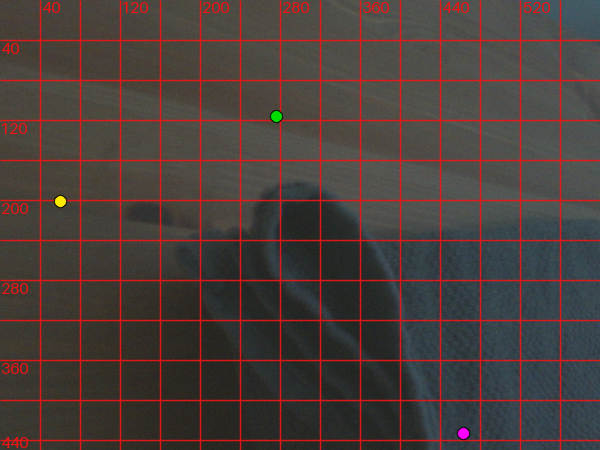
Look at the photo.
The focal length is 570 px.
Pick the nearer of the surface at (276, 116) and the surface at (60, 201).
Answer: the surface at (60, 201)
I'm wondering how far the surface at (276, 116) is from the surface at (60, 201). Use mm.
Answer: 115 mm
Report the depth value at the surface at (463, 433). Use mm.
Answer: 270 mm
